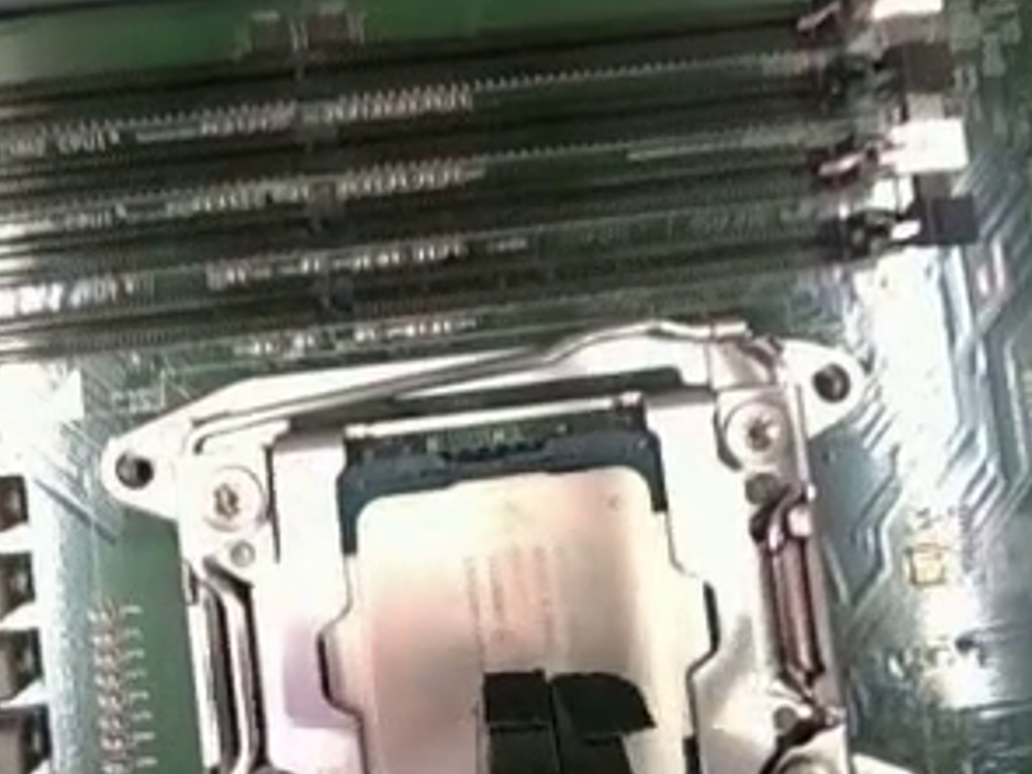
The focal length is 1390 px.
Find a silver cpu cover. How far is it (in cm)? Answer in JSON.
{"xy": [355, 600], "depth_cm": 17.8}
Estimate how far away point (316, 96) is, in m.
0.189
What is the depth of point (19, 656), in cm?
17.8
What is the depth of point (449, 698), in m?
0.176
